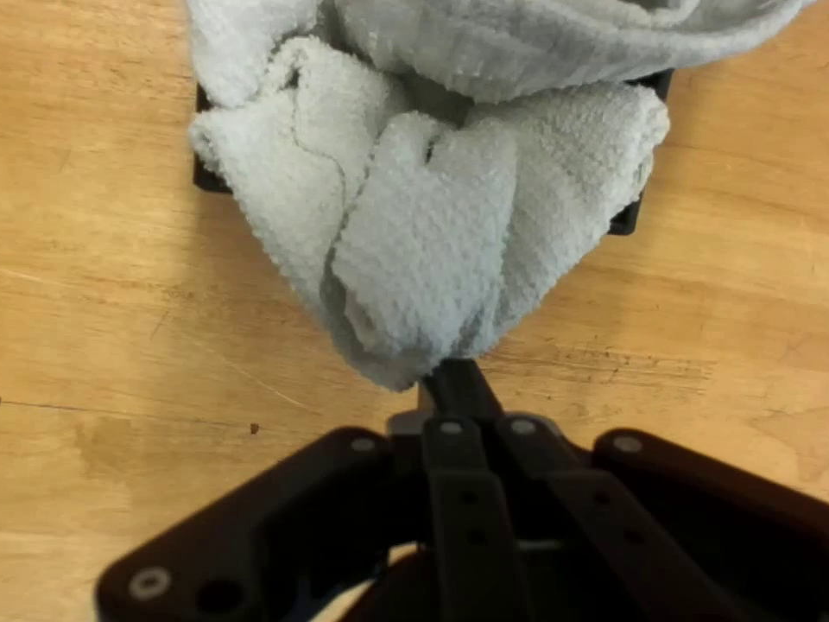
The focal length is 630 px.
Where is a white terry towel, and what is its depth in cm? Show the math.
Position in the image: (503, 48)
Edges: (362, 50), (746, 50)
Apparent span = 746 - 362 = 384 px
True span ≈ 9.4 cm
Distance from the camera = focal length * true span / apparent span = 630 * 9.4 / 384 = 15.4 cm
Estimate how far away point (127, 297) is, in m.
0.322
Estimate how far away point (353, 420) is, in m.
0.353
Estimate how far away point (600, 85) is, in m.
0.172
